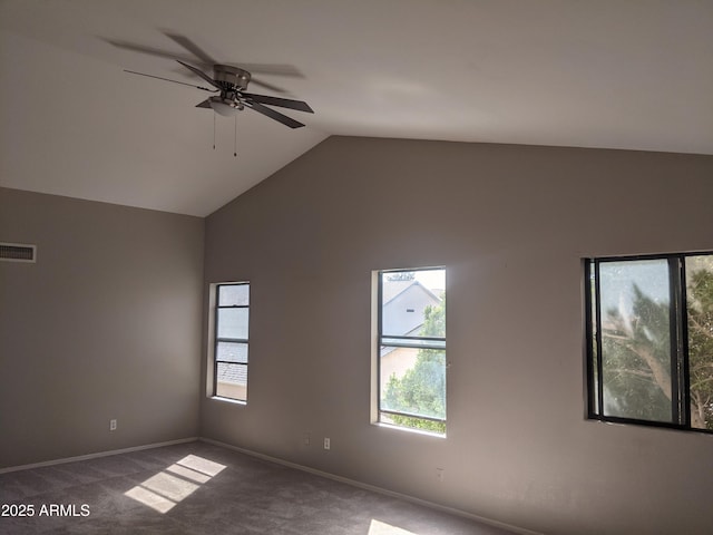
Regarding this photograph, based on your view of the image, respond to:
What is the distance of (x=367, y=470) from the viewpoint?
5141mm

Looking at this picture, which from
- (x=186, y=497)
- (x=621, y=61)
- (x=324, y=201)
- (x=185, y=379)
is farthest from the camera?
(x=185, y=379)

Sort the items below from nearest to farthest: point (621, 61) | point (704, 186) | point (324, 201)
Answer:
point (621, 61) → point (704, 186) → point (324, 201)

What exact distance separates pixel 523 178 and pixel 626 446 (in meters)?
2.08

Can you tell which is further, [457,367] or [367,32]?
[457,367]

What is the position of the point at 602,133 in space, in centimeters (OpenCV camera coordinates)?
(153, -84, 336)

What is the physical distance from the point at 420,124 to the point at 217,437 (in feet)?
15.8

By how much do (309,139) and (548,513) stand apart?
419 cm

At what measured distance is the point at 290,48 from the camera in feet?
9.82

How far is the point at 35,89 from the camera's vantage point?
4.36m

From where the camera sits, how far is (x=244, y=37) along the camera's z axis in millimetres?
2949

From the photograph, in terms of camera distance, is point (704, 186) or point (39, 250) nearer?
point (704, 186)

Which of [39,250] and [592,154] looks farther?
[39,250]

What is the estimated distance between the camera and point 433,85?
9.95ft

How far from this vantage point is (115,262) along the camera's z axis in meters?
6.50

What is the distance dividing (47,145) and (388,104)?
3.45 metres

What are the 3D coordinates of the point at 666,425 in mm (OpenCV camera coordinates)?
(2046, 1040, 3547)

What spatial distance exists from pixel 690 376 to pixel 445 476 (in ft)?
6.76

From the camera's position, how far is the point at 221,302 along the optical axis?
7.28 metres

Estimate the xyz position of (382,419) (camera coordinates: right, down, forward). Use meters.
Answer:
(0.25, 1.48, 5.23)

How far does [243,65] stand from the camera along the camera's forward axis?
3.50 m

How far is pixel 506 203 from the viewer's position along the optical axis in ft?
14.4

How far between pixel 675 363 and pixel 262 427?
173 inches
